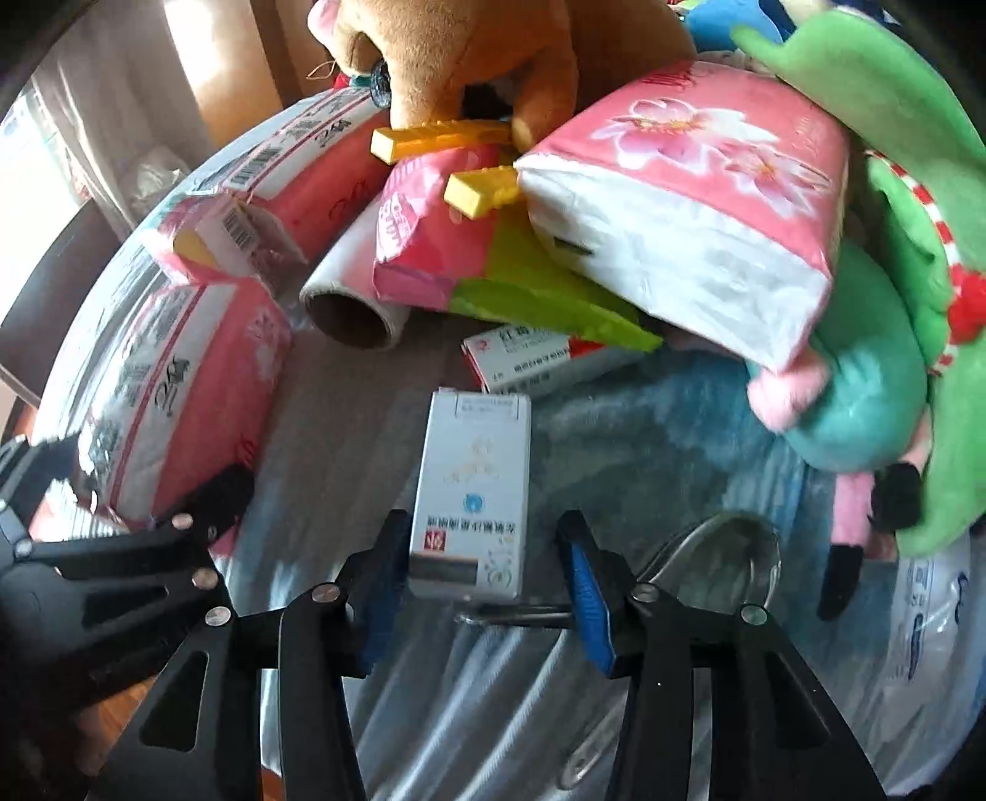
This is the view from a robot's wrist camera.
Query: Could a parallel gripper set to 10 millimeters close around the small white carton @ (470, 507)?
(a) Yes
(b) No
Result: (b) No
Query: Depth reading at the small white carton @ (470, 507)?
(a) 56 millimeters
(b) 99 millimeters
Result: (b) 99 millimeters
